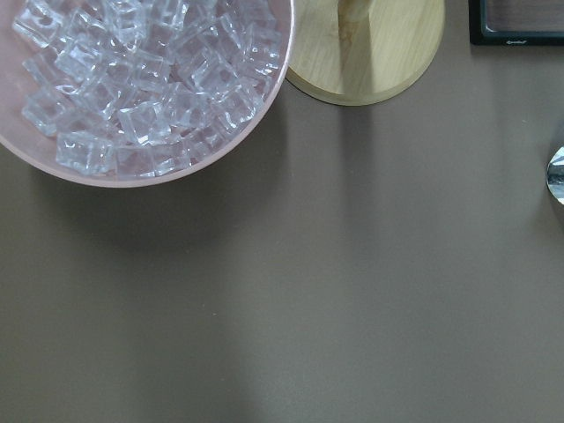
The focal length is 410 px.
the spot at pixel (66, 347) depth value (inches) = 12.6
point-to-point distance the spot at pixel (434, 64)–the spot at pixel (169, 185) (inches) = 9.4
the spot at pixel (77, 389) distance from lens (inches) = 12.6
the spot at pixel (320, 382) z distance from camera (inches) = 13.0
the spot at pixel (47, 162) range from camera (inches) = 9.2
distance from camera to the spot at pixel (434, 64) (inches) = 13.3
